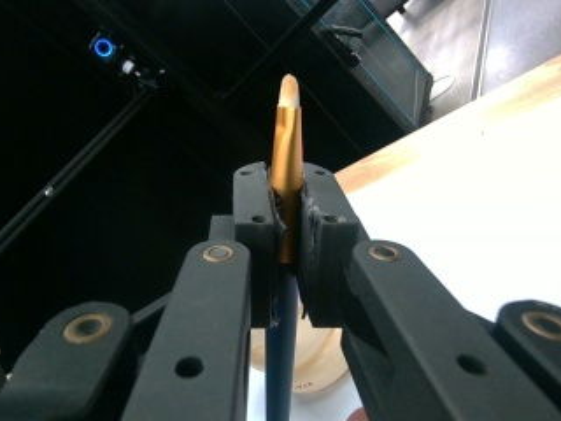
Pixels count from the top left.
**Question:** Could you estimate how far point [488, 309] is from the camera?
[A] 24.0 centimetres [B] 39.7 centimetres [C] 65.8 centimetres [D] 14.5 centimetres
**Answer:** A

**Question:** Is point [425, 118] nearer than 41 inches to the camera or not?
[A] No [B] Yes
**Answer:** A

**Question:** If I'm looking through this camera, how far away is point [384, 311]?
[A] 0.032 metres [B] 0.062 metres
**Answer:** B

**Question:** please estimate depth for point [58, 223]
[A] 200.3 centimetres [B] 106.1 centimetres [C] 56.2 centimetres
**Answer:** B

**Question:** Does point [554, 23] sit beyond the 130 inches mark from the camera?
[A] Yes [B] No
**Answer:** B

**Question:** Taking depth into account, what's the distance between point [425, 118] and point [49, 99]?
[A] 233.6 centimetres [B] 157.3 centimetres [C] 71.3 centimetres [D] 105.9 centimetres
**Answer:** B

